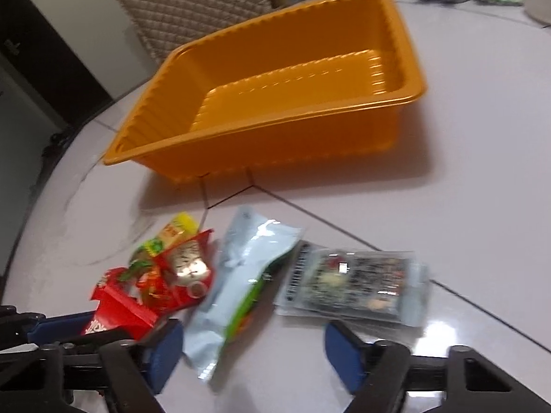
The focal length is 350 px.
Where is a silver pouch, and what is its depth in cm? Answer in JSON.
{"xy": [239, 289], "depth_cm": 21.0}
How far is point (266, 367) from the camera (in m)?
0.208
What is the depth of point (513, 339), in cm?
15.0
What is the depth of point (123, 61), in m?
1.249
